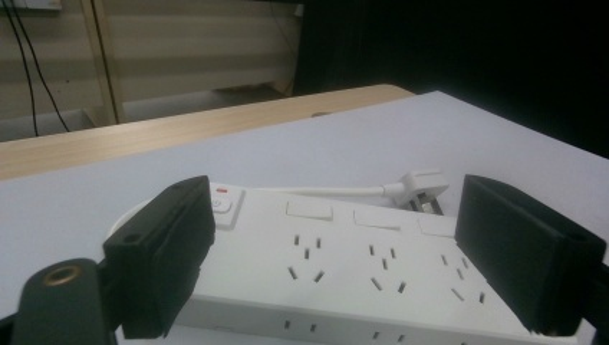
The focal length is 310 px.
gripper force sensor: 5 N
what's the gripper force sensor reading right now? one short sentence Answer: the gripper force sensor reads 5 N.
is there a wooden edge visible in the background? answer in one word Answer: yes
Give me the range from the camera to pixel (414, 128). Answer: 0.403 meters
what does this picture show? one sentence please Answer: a white power strip with its plug lying behind it on a white-topped table, with two dark gripper fingers in front.
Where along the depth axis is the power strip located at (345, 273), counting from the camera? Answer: 0.165 meters
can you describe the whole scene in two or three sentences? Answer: a white power strip with several sockets and switches sits on a white surface, and its cord and plug lie just behind it. dark gripper fingers come in from the left and right. in the background there's a light wood edge, a pale wall with some dark cables, and a large black area.
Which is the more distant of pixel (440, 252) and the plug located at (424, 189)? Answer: the plug located at (424, 189)
